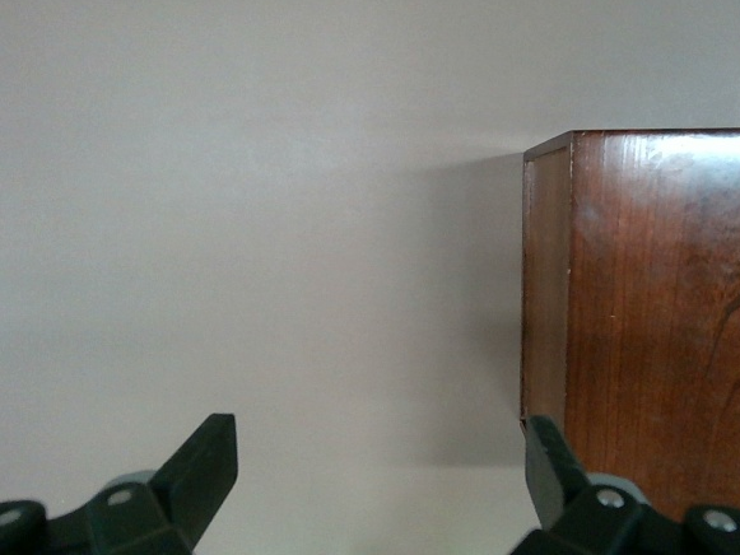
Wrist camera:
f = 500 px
With 10 cm more along my pointing direction, would I still be short of the block near column 669, row 354? -> yes
Determine the left-right offset of the block near column 669, row 354 from the fingertips. Answer in cm. -> 22.4 cm to the right
